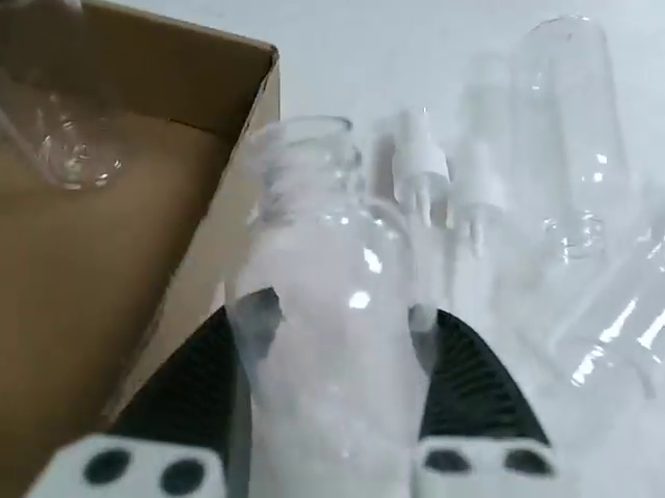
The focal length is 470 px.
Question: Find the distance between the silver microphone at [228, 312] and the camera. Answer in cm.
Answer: The camera can't see the silver microphone from here.

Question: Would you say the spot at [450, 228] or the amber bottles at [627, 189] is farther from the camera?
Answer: I can't spot any amber bottles.

